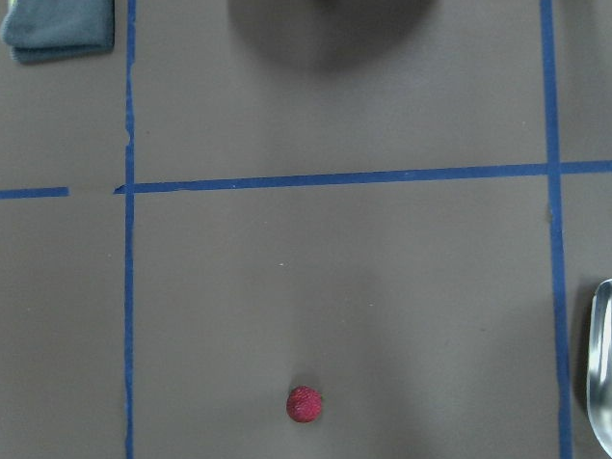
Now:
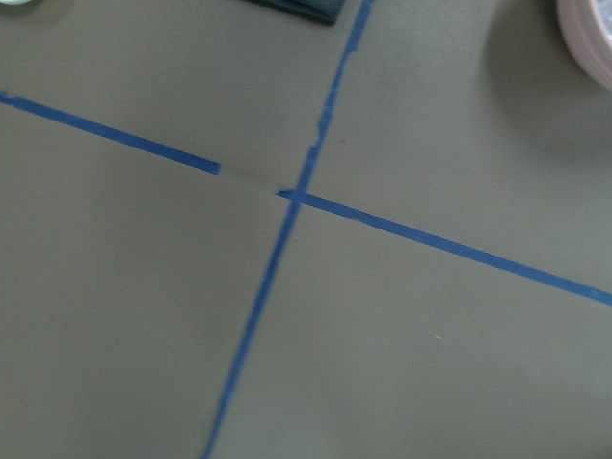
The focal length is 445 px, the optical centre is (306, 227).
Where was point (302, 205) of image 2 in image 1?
[135, 195]
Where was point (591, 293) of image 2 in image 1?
[403, 175]
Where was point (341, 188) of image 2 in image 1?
[159, 169]
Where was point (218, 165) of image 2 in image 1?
[66, 188]
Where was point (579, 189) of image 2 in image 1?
[354, 89]
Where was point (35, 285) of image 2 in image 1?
out of view
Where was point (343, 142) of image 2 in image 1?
[149, 133]
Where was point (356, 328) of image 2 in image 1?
[209, 280]
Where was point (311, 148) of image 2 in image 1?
[126, 147]
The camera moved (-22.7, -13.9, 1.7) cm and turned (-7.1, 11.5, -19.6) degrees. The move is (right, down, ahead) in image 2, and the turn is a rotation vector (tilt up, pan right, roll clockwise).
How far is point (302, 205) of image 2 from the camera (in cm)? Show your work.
Match in image 1: (135, 195)
Lens distortion: small
With the camera's turn undone = (135, 195) rotated by (7.1, -11.5, 19.6) degrees = (52, 53)
Shift in x = 52 - 302 = -250 px
Pixels from centre = 52 - 306 = -254 px
Depth = (focal length * move right - pixels from centre * move ahead) / shift = (445 * (-22.7) - (-254) * 1.7) / (-250) = (-10101.5 - (-431.8)) / (-250) = -9669.7 / (-250) = 38.7 cm
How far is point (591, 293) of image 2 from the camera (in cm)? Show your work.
Match in image 1: (403, 175)
Lens distortion: small
With the camera's turn undone = (403, 175) rotated by (7.1, -11.5, 19.6) degrees = (336, 142)
Shift in x = 336 - 591 = -255 px
Pixels from centre = 336 - 306 = 30 px
Depth = (focal length * move right - pixels from centre * move ahead) / shift = (445 * (-22.7) - 30 * 1.7) / (-255) = (-10101.5 - 51) / (-255) = -10152.5 / (-255) = 39.8 cm
